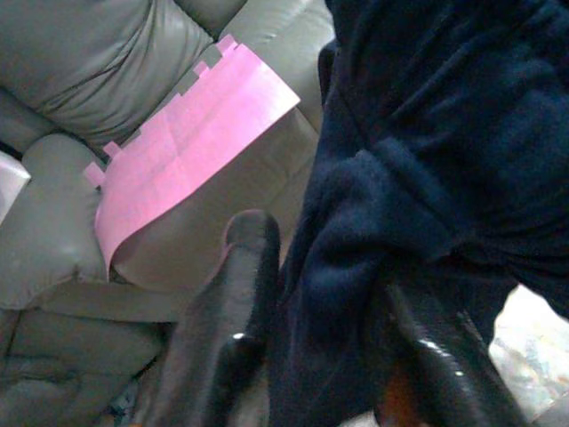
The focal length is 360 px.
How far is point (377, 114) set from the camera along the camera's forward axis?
0.079 metres

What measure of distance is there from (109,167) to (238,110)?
1.378ft

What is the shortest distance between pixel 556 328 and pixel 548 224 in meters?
0.743

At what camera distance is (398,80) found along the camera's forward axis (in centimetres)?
7.1

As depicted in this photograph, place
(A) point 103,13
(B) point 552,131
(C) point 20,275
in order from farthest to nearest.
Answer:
(A) point 103,13 → (C) point 20,275 → (B) point 552,131

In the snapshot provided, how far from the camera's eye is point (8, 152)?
106.6cm

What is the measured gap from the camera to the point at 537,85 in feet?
0.198

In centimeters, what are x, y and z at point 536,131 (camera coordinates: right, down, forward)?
(4.3, -1.4, 6.1)

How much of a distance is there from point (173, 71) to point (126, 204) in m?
0.452

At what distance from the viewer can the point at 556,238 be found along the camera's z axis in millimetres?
70

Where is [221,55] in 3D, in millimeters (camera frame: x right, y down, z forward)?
(-167, -406, 932)

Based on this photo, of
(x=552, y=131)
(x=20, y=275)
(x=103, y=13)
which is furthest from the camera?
(x=103, y=13)

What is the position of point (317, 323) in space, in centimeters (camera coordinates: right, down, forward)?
(0.7, 2.4, 7.9)

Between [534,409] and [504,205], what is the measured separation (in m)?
0.743

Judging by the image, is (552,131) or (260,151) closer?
(552,131)

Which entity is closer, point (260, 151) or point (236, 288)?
point (236, 288)

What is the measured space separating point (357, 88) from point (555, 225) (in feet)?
0.160

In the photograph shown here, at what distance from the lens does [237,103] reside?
2.532 feet

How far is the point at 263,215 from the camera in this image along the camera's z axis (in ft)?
0.284

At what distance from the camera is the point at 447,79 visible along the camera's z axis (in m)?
0.065

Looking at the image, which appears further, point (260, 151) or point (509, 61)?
point (260, 151)

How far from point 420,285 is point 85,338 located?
102.4cm

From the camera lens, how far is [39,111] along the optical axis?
1016 mm
